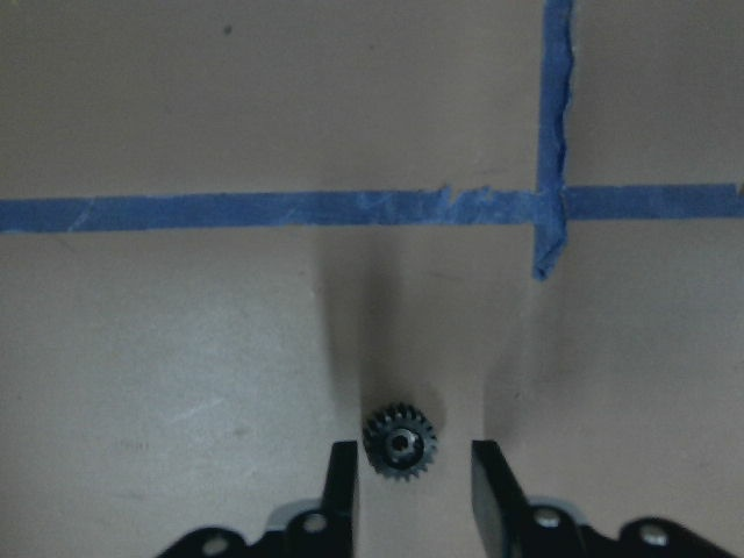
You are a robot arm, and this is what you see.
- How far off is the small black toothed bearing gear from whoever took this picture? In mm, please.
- roughly 168 mm
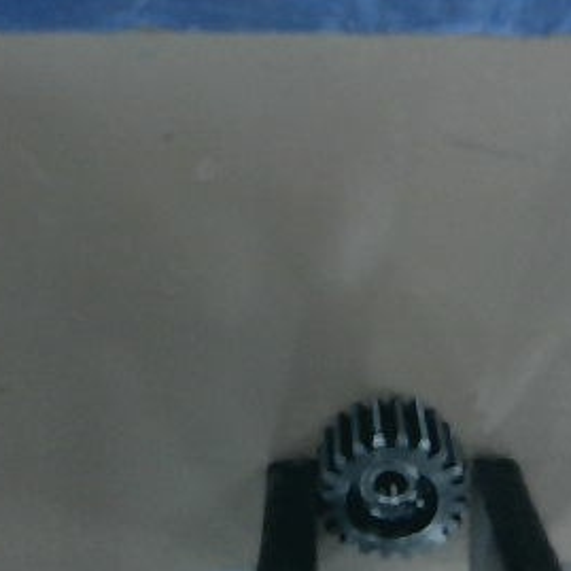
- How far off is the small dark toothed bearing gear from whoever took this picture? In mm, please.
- roughly 146 mm
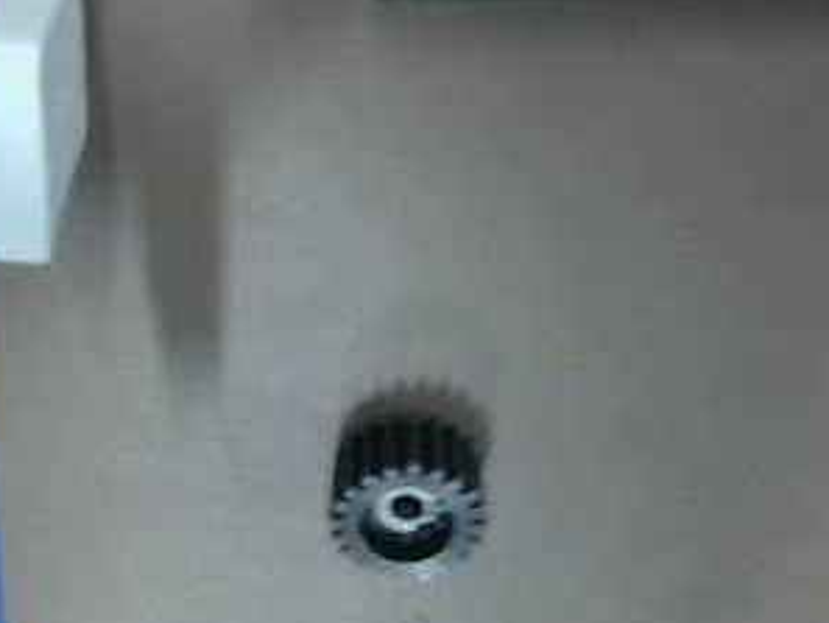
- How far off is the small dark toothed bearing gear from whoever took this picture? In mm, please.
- roughly 177 mm
